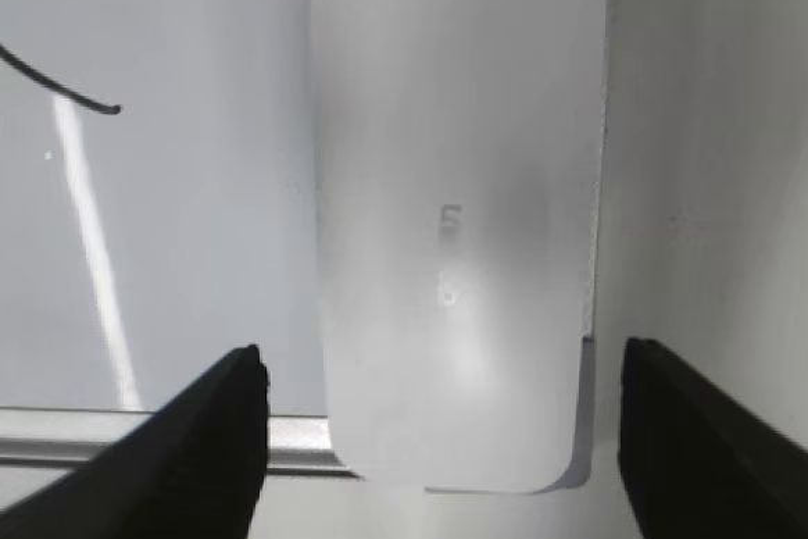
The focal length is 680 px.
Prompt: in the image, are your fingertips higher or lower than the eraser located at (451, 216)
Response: lower

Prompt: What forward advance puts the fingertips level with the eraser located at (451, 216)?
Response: 3.9 centimetres

